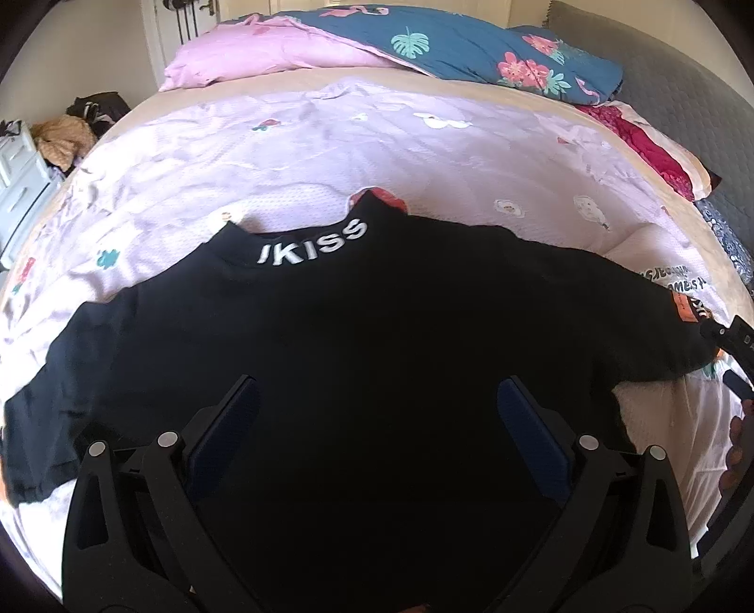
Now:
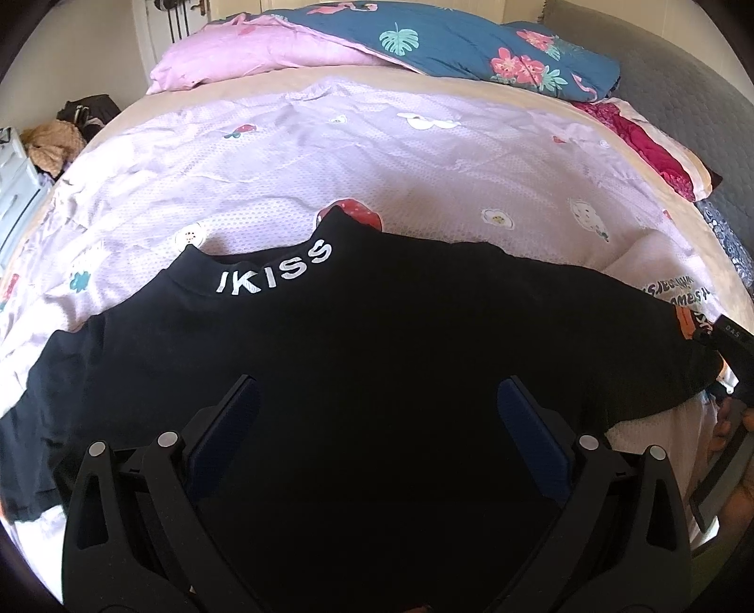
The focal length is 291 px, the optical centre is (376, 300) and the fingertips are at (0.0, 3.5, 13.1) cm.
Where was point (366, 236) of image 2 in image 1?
[395, 217]
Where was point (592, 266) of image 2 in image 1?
[594, 250]
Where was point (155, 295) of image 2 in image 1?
[195, 266]
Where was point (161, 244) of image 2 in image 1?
[196, 223]
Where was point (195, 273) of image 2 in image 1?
[236, 246]
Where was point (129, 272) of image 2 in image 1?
[162, 248]
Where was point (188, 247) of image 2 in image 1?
[228, 224]
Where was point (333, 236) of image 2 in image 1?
[367, 216]
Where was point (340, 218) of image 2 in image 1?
[372, 201]
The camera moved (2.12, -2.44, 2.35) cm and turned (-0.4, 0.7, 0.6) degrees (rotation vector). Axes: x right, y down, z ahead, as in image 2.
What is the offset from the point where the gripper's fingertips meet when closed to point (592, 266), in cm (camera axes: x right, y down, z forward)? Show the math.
Match in image 1: (594, 250)
Lens distortion: too large to triangulate
Estimated depth ~ 23.6 cm
Right of the camera ~ 22.1 cm
Down from the camera ~ -3.5 cm
Offset = (right, down, depth) - fingertips = (22.1, -3.5, 23.6) - (0.0, 3.5, 13.1) = (22.1, -7.0, 10.5) cm
Between the fingers? no
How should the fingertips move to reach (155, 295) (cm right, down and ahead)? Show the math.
Match in image 1: (195, 266)
Lens distortion: too large to triangulate
Estimated depth ~ 18.5 cm
Right of the camera ~ -17.9 cm
Down from the camera ~ -0.3 cm
Offset = (right, down, depth) - fingertips = (-17.9, -0.3, 18.5) - (0.0, 3.5, 13.1) = (-17.9, -3.8, 5.4) cm
Between the fingers? no
